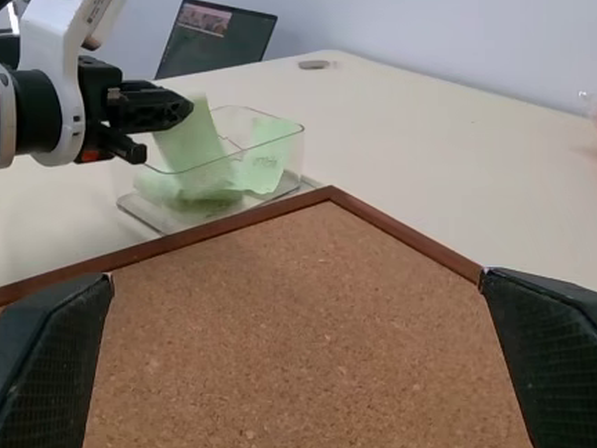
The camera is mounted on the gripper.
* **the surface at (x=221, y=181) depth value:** 46 centimeters
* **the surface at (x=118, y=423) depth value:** 27 centimeters
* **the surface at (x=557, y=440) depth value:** 8 centimeters
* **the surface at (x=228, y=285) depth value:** 38 centimeters
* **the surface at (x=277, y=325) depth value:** 34 centimeters
